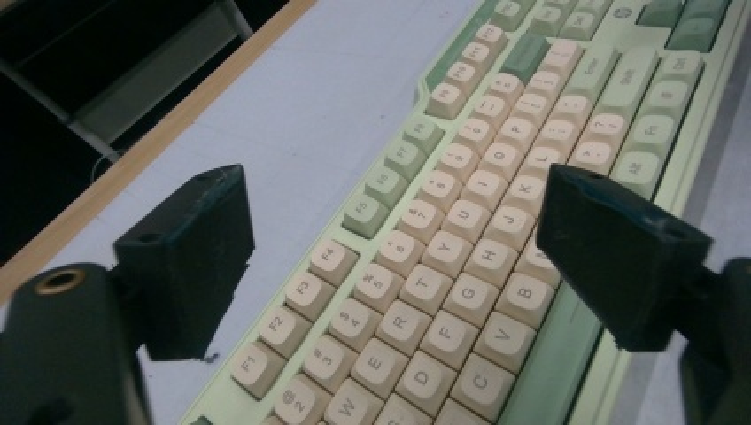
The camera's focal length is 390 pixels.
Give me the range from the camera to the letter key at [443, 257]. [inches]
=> The depth is 6.6 inches.
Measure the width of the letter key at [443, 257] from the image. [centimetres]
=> It measures about 1.7 centimetres.
